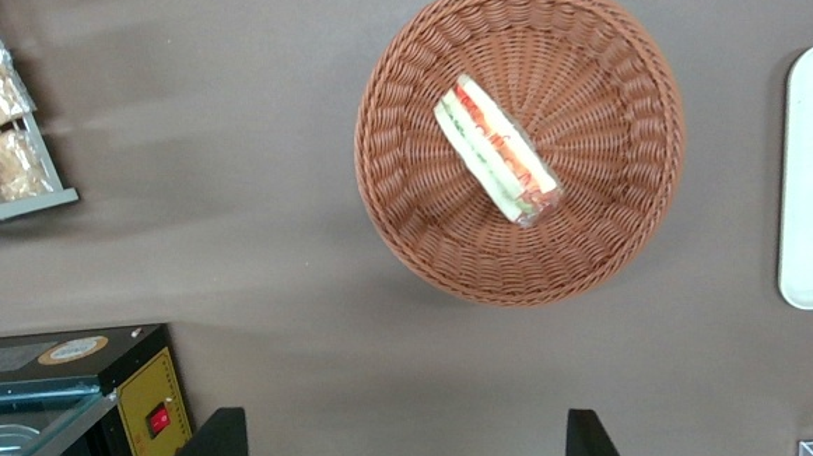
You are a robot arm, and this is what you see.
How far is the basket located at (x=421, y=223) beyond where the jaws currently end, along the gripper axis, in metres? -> about 0.386 metres
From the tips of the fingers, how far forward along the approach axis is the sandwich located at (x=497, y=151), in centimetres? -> about 29.6 centimetres
